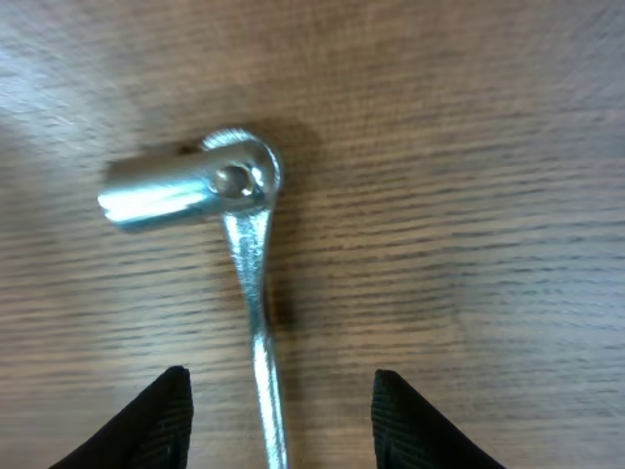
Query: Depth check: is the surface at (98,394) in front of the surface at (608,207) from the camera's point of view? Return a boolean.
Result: false
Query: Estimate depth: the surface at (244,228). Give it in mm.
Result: The camera is 88 mm from the surface at (244,228).
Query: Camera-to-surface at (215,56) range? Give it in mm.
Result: The surface at (215,56) sits about 86 mm away.
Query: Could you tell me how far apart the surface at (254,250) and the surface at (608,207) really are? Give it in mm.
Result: My estimate is 80 mm.
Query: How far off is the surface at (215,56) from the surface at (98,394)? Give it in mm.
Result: ~102 mm
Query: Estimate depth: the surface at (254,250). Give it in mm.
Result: It's about 92 mm away.
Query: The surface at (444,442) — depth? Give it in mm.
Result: Somewhere near 63 mm.
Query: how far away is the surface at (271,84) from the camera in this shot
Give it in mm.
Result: The surface at (271,84) sits about 88 mm away.
